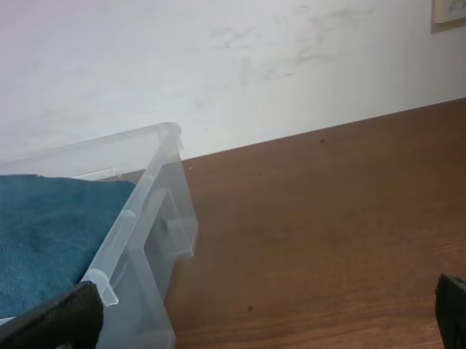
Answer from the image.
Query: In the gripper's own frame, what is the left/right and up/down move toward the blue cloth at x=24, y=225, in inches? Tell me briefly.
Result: Shift 8.4 inches left and 3.6 inches down.
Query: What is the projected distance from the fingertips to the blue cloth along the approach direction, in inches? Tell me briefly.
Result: It's 7.1 inches.
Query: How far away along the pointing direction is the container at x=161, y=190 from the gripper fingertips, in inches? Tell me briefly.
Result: 8.1 inches.
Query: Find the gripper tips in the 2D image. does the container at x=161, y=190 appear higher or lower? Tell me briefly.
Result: In the 2D image, the container at x=161, y=190 appears higher than the gripper tips.
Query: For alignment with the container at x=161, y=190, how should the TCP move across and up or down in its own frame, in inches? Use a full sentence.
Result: It's 3.6 inches left and 2.7 inches down in the gripper's frame.
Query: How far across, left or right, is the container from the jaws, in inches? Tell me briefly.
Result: I'd say 3.6 inches left.
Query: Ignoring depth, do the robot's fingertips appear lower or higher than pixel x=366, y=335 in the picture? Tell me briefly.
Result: In the picture, the robot's fingertips appear higher than pixel x=366, y=335.
